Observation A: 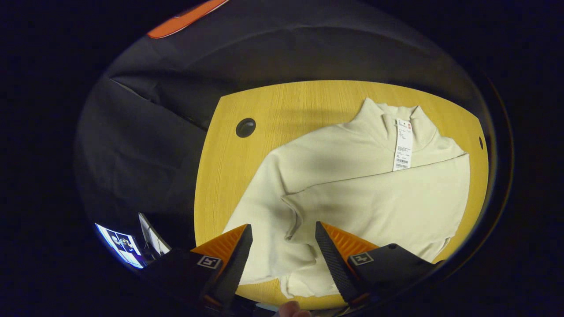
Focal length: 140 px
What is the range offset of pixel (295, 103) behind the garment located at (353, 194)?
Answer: About 0.094 m
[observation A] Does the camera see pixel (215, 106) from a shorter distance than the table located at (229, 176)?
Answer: No
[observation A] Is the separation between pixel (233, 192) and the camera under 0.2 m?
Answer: No
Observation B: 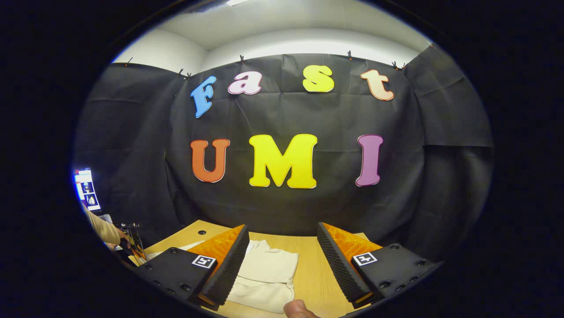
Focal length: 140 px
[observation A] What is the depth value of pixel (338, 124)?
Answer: About 0.243 m
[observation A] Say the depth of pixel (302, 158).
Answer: About 0.243 m
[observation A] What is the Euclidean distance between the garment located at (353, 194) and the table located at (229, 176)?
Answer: About 0.255 m
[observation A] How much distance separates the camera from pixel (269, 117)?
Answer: About 0.306 m
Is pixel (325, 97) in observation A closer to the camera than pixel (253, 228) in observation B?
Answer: Yes
